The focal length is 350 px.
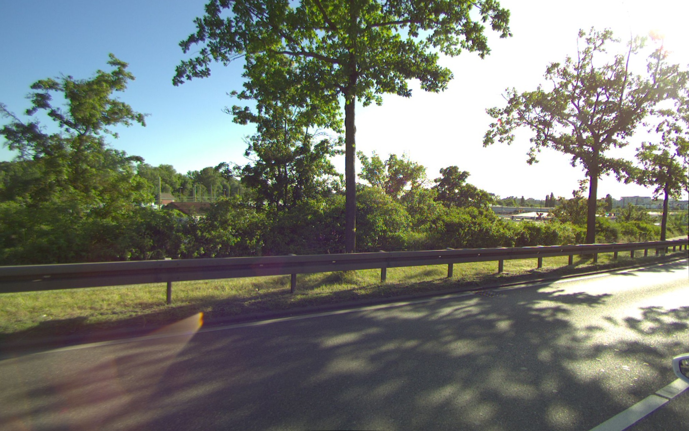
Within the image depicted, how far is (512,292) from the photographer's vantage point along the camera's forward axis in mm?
7177

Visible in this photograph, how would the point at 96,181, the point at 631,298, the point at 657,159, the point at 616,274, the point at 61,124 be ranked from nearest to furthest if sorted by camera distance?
the point at 631,298 → the point at 616,274 → the point at 61,124 → the point at 96,181 → the point at 657,159

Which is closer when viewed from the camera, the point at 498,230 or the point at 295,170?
the point at 295,170

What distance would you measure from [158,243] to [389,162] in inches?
417

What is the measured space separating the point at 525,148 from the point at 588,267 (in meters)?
5.71

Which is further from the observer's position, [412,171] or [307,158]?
[412,171]

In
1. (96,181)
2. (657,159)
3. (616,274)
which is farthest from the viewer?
(657,159)

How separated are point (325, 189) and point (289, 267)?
8.82 metres

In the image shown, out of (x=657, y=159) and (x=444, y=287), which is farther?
(x=657, y=159)

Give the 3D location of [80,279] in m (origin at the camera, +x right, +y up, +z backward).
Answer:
(-3.38, -0.74, -4.49)

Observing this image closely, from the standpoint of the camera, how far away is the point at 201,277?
16.8 feet

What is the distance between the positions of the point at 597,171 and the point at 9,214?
57.4 feet

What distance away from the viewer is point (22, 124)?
11.6m

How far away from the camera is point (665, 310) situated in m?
6.23

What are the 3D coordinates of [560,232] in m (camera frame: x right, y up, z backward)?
(11.79, -0.76, -19.55)

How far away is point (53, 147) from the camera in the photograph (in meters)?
12.8

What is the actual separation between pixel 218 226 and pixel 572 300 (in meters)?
8.46

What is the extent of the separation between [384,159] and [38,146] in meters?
13.1

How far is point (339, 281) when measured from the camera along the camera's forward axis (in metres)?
7.21

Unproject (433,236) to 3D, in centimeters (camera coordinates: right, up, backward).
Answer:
(328, -69, -1346)

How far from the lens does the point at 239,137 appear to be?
42.7 feet

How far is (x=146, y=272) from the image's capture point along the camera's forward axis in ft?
15.9

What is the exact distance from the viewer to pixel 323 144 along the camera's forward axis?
12.6 meters
